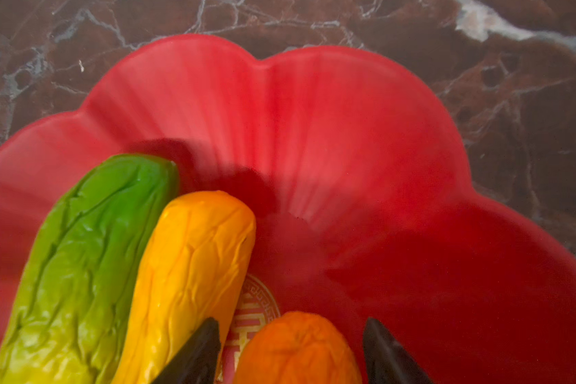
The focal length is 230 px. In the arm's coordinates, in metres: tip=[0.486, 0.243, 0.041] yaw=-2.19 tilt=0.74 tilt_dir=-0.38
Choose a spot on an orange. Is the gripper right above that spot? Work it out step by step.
Orange: at (295, 356)
Going straight down, the gripper lands at: (285, 328)
Offset right in the image ≈ 0.006 m
Offset up in the image ≈ -0.005 m
Image right, in the arm's axes = (cos(yaw), sin(yaw)) = (cos(-2.19), sin(-2.19)) = (-0.580, -0.814)
Image up, in the arm's axes = (-sin(yaw), cos(yaw)) = (0.814, -0.580)
Move = offset right × image right + offset up × image up = 0.006 × (-0.580, -0.814) + (-0.005) × (0.814, -0.580) = (-0.008, -0.002) m
Target = tip + move = (0.486, 0.243) + (-0.008, -0.002) = (0.478, 0.241) m
Distance to move = √((-0.008)² + (-0.002)²) = 0.008 m
Lined up (within 0.02 m)? 0.008 < 0.02, so yes
